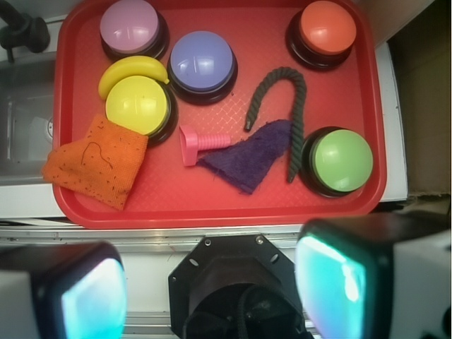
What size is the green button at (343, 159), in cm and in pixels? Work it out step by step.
Actual size ≈ 7.1 cm
Opposite edges: (343, 129), (343, 191)
Apparent size = 191 - 129 = 62 px
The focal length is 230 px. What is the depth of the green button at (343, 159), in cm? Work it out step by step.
Depth = focal length × actual size / apparent size = 230 × 7.1 / 62 = 26.3 cm
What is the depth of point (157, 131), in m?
0.269
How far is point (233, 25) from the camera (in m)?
0.297
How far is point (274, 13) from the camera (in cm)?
30.0
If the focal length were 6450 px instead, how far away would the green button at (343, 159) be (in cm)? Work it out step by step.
Depth = focal length × actual size / apparent size = 6450 × 7.1 / 62 = 738.6 cm
